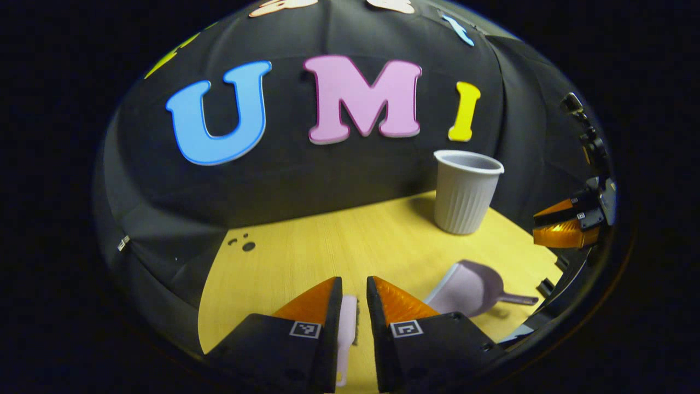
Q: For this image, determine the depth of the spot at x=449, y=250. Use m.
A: 0.406
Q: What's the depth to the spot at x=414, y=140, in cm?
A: 51.3
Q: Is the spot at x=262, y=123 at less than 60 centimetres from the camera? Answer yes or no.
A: Yes
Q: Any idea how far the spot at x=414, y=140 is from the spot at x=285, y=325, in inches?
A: 23.2
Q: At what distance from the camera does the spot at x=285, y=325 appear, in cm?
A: 6.2
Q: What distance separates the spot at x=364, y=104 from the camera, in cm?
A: 40.6
